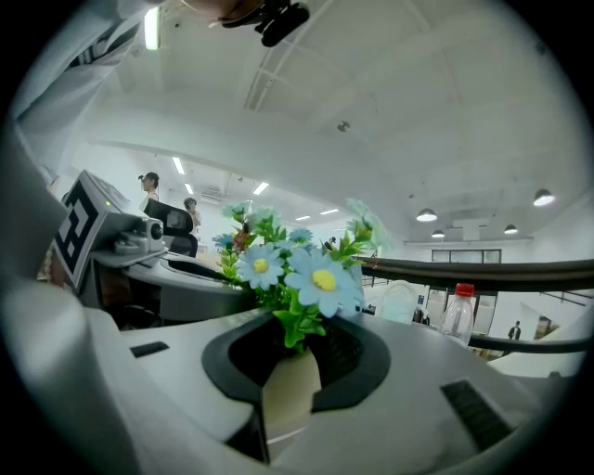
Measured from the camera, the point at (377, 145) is 264.4 centimeters away.
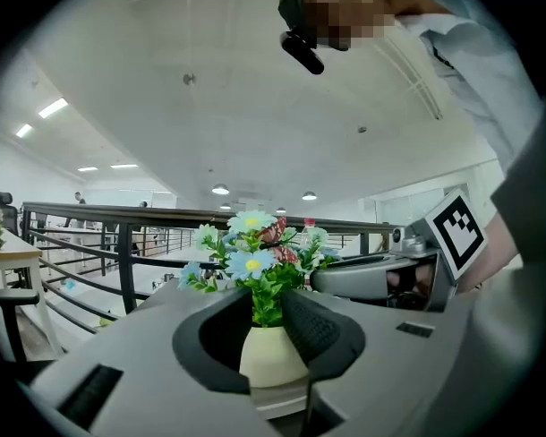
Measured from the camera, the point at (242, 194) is 736.3 centimeters away.
